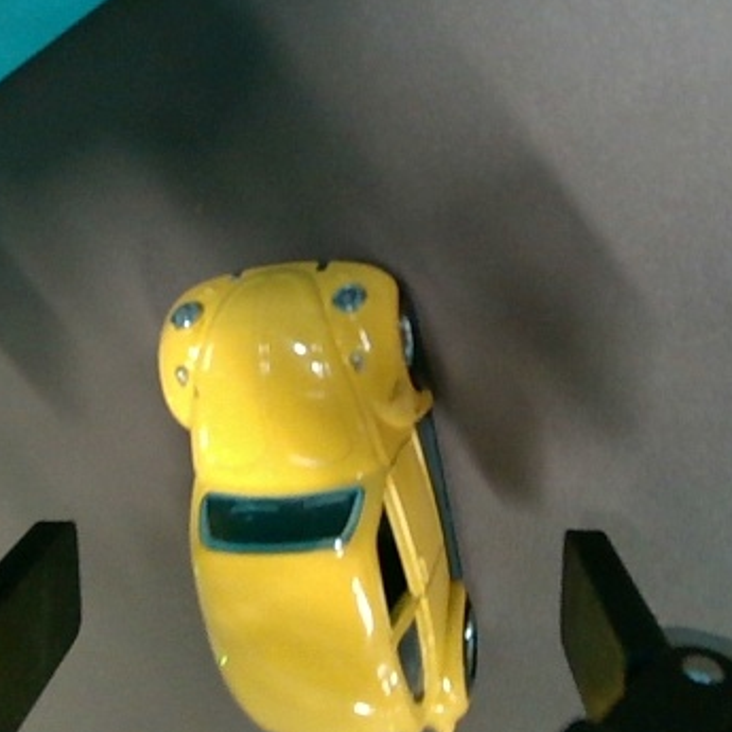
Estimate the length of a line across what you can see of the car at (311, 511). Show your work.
True span ≈ 5.0 cm
Endpoints: (190, 535), (444, 486)
Span in the image = √((444 - 190)² + (535 - 486)²) = 259 px
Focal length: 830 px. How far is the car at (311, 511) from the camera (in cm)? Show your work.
Depth = focal length × true span / span in the image = 830 × 5.0 / 259 = 16.0 cm
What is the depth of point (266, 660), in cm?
15.1
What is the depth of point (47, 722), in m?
0.220
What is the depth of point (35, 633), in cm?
13.4
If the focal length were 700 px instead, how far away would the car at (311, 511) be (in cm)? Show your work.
Depth = focal length × true span / span in the image = 700 × 5.0 / 259 = 13.5 cm
